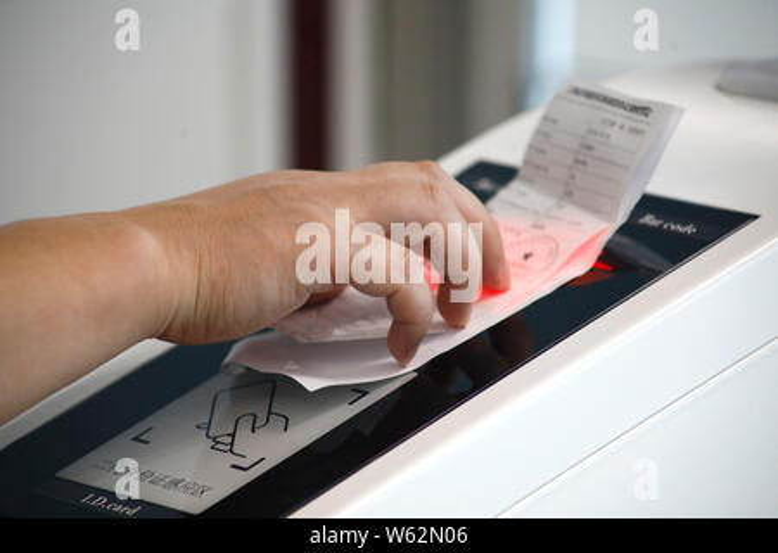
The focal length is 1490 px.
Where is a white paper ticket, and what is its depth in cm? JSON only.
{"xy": [533, 228], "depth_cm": 59.2}
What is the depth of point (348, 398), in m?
0.520
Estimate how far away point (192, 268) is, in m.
0.510
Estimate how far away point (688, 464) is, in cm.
52.1
